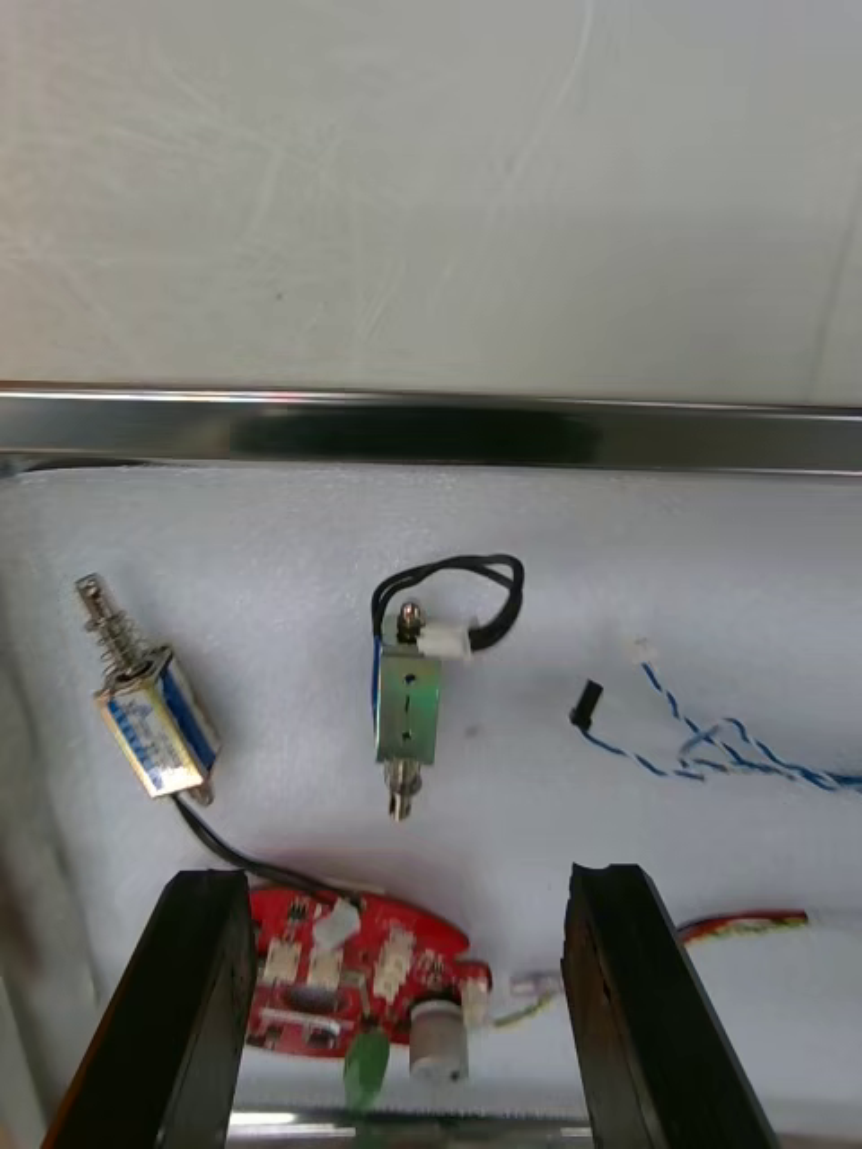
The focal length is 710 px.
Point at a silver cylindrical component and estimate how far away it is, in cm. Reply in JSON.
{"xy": [439, 1038], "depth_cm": 18.8}
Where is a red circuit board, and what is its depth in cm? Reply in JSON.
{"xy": [300, 999], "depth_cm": 20.1}
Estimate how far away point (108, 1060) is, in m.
0.072
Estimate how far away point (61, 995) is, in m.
0.195
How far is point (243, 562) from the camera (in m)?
0.156
